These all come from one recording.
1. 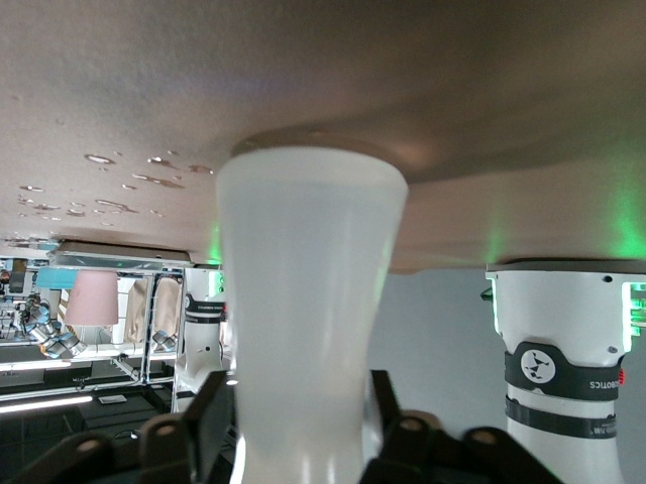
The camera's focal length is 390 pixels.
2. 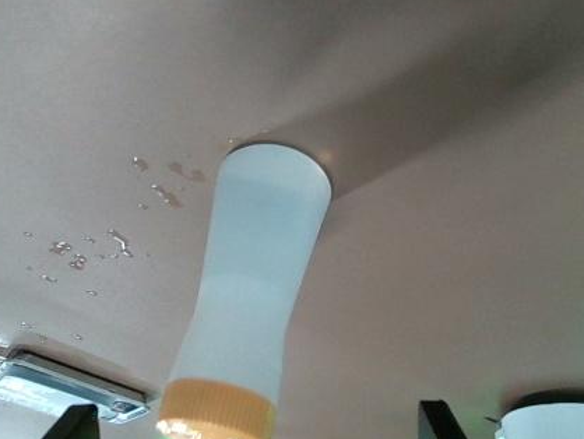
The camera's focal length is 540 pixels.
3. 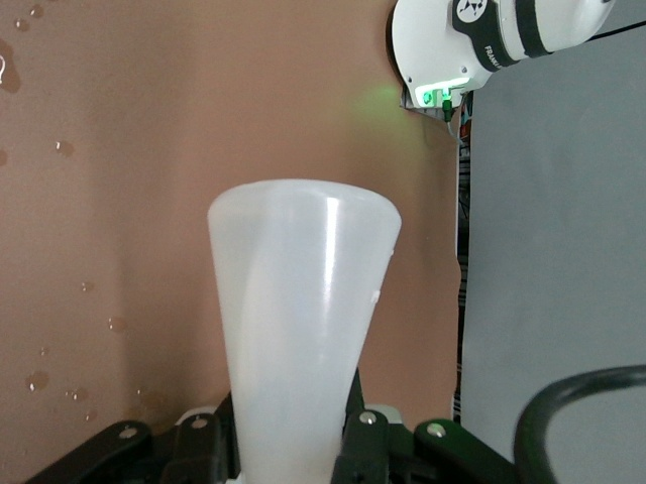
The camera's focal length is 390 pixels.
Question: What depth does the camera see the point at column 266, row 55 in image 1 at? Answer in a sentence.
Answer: The point at column 266, row 55 in image 1 has a depth from the camera of 7.7 cm.

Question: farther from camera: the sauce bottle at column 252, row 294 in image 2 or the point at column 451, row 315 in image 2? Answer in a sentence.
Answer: Between the sauce bottle at column 252, row 294 in image 2 and the point at column 451, row 315 in image 2, the greater distance from the camera belongs to the point at column 451, row 315 in image 2.

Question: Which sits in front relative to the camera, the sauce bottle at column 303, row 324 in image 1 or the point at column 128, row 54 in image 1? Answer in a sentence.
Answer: Weighing the sauce bottle at column 303, row 324 in image 1 against the point at column 128, row 54 in image 1 for camera distance, the nearer is the point at column 128, row 54 in image 1.

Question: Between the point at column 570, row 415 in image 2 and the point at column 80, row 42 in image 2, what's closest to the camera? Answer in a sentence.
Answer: Checking the point at column 570, row 415 in image 2 against the point at column 80, row 42 in image 2, the one with less depth is the point at column 80, row 42 in image 2.

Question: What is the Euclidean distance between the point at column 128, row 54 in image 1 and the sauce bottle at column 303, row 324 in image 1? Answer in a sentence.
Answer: The Euclidean distance from the point at column 128, row 54 in image 1 to the sauce bottle at column 303, row 324 in image 1 measures 8.5 cm.

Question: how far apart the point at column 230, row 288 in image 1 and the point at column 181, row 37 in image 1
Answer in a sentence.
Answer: The segment joining the point at column 230, row 288 in image 1 and the point at column 181, row 37 in image 1 has a length of 8.6 cm.

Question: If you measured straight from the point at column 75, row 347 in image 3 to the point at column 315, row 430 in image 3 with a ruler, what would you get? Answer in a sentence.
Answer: The distance of the point at column 75, row 347 in image 3 from the point at column 315, row 430 in image 3 is about 24.5 cm.

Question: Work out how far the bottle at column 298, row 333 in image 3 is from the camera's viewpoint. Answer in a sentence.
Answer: Along the camera's viewing axis, the bottle at column 298, row 333 in image 3 is 13.1 cm out.

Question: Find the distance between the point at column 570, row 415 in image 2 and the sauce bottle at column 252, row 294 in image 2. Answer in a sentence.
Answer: Measured in 3D, the distance from the point at column 570, row 415 in image 2 to the sauce bottle at column 252, row 294 in image 2 is 40.2 cm.

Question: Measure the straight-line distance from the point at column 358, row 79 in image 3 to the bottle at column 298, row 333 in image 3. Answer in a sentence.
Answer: A straight line from the point at column 358, row 79 in image 3 to the bottle at column 298, row 333 in image 3 would be 45.6 cm long.

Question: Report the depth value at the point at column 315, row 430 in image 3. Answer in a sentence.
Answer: Relative to the camera, the point at column 315, row 430 in image 3 sits at a depth of 13.0 cm.

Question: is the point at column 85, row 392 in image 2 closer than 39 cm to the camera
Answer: no

